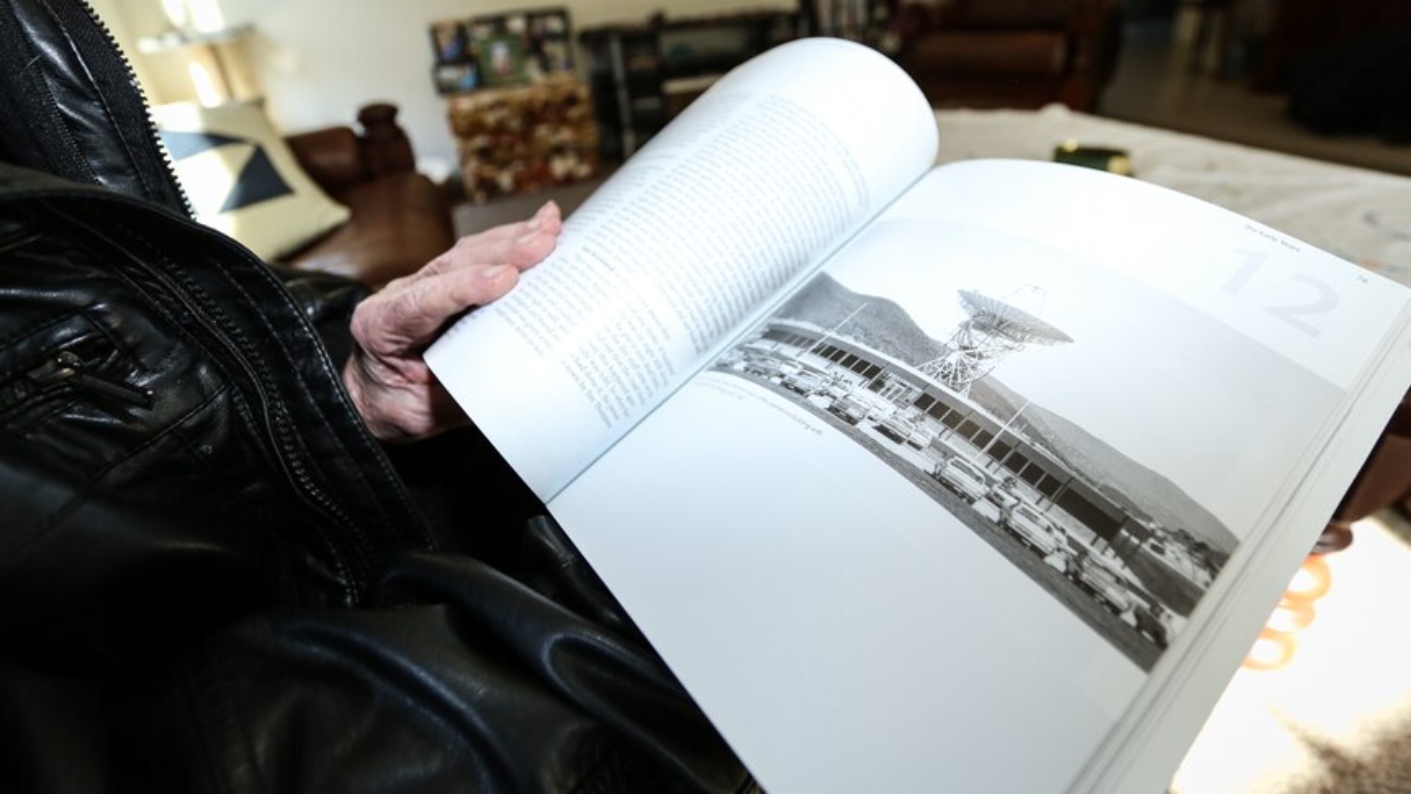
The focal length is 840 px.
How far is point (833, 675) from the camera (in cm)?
28.8
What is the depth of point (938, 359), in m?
0.367
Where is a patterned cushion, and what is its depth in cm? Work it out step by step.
Location: (244, 177)
Edges: (161, 105), (315, 238)
Apparent size = √((315 - 161)² + (238 - 105)²) = 203 px
True size ≈ 30.0 cm
Depth = focal length × true size / apparent size = 840 × 30.0 / 203 = 124.1 cm
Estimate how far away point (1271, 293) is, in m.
0.366
